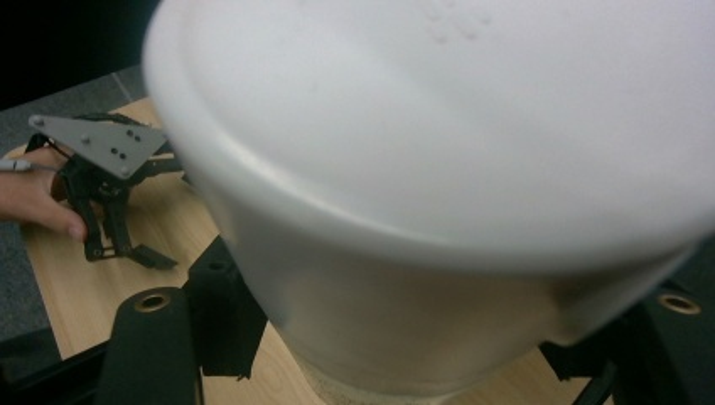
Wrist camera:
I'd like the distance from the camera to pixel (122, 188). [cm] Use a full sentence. The estimated depth of pixel (122, 188) from the camera is 32.9 cm.
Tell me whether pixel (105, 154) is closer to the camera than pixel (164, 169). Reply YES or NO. YES
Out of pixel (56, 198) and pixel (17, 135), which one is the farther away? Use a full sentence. Out of pixel (56, 198) and pixel (17, 135), the one further from the camera is pixel (17, 135).
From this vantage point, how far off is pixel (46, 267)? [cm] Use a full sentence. The depth of pixel (46, 267) is 35.2 cm.
